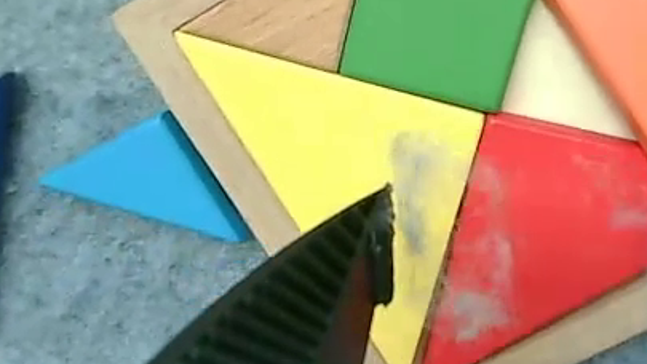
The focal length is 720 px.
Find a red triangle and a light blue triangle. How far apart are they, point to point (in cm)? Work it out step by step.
Red triangle: at (556, 232), depth ≈ 15.8 cm
Light blue triangle: at (158, 178), depth ≈ 16.1 cm
Offset across the image ≈ 8.9 cm
Depth offset = 16.1 − 15.8 = 0.3 cm
Straight-line distance = √(offset across the image² + depth offset²) = √(8.9² + 0.3²) = 8.9 cm
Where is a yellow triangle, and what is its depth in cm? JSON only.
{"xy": [323, 144], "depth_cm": 15.7}
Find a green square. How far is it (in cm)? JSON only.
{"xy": [441, 8], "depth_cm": 14.8}
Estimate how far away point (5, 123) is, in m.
0.168
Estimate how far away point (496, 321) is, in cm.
16.4
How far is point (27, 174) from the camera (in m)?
0.172
